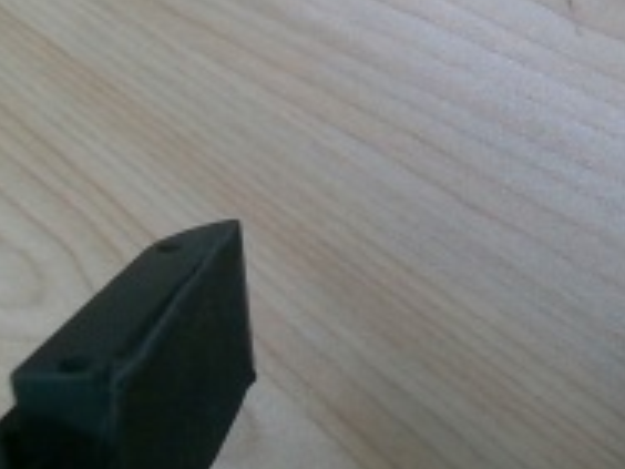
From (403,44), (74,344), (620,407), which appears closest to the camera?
(74,344)

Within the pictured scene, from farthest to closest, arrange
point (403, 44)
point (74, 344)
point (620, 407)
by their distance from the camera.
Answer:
1. point (403, 44)
2. point (620, 407)
3. point (74, 344)

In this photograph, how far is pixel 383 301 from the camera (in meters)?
0.128

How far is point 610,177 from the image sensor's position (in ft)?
0.409

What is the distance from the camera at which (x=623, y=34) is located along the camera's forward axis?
0.133 meters

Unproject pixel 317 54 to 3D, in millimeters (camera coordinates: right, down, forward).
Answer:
(1, -37, 148)

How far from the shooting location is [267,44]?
15.2 cm

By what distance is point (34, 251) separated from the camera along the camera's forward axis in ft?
0.487

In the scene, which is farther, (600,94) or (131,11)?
(131,11)

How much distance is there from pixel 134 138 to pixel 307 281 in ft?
0.155

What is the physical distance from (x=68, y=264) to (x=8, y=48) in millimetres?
53

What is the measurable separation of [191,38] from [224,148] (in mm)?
28

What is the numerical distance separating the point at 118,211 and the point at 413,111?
59 millimetres

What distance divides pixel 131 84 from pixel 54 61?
19 millimetres

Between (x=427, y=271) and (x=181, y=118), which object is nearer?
(x=427, y=271)

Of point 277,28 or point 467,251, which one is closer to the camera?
point 467,251

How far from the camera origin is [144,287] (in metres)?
0.082

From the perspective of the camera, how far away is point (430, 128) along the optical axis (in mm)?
137

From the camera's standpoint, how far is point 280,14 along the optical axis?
0.154 meters

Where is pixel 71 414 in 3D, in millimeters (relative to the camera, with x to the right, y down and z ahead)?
(-20, 15, 66)

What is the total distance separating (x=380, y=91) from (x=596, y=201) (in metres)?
0.047

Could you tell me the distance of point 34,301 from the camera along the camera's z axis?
145 millimetres

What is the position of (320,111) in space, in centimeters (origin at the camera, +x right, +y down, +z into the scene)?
(0.2, -2.4, 14.4)
